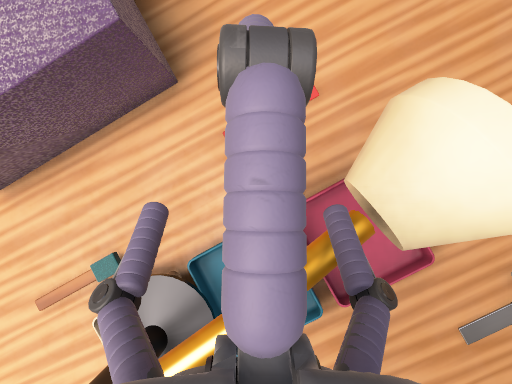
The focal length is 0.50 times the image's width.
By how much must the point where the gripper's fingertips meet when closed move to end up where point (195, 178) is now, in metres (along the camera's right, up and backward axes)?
(-0.082, 0.008, -0.245)

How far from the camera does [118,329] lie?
0.308 feet

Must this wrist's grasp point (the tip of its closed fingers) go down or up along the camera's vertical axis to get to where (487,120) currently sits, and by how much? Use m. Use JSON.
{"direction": "up", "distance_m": 0.022}

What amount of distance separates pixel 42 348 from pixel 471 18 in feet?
2.465

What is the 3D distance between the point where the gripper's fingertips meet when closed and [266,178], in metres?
0.092

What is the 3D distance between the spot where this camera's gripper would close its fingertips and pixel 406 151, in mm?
87

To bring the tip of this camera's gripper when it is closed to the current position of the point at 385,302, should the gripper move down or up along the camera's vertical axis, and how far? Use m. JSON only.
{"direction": "down", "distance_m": 0.057}

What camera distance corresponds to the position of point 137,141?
15.09 inches

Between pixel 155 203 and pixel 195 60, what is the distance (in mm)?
306

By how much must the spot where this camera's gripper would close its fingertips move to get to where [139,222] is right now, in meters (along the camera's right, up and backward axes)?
(-0.055, -0.026, -0.002)

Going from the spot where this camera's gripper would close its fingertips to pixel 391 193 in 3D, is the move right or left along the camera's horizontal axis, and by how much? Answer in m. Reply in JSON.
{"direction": "right", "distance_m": 0.080}

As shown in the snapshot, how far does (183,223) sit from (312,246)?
9.77 inches

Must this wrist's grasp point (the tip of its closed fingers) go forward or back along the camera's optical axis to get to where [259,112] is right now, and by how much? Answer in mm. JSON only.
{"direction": "back", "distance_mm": 90}

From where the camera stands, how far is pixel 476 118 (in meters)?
0.126

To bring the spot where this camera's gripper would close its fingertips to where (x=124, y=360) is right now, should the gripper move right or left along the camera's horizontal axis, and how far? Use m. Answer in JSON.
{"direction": "left", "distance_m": 0.038}

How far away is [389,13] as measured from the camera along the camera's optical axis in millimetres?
353

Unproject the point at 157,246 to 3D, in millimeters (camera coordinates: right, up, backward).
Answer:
(-48, -26, -129)

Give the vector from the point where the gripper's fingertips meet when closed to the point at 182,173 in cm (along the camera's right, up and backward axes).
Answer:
(-10.1, 1.5, -24.7)

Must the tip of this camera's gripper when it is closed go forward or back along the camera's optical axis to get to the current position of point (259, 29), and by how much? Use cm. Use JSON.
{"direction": "back", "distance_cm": 8.7}

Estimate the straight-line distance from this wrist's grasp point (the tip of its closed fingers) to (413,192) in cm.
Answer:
9.0
